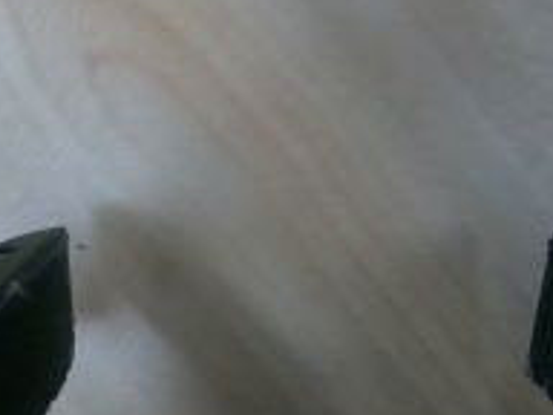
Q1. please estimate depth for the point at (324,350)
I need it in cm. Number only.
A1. 11.7

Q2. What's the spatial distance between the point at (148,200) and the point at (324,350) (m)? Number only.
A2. 0.043

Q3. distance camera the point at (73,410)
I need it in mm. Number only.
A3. 116

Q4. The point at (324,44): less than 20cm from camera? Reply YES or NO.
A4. YES

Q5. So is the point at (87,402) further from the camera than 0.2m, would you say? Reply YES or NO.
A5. NO

